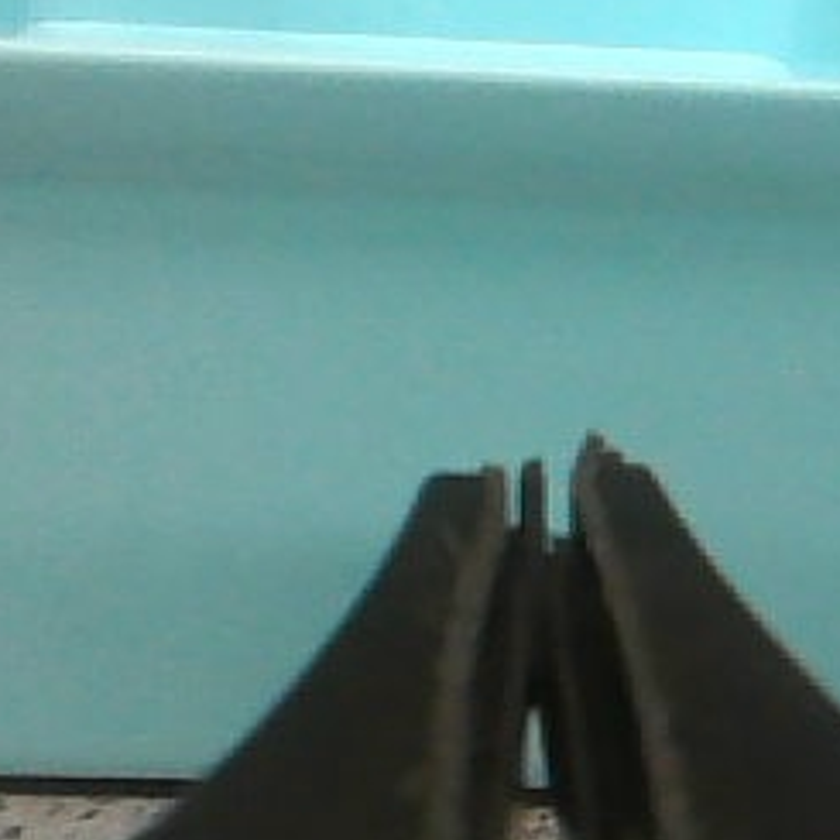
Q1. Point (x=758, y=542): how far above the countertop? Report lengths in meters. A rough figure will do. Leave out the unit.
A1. 0.04

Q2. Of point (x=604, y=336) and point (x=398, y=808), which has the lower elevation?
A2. point (x=604, y=336)

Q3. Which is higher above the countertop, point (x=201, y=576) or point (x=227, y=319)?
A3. point (x=227, y=319)

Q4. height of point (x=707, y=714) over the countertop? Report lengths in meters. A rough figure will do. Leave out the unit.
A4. 0.10

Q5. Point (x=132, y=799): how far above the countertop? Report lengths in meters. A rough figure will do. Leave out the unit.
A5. 0.00

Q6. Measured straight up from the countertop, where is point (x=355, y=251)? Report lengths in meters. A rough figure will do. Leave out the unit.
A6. 0.08

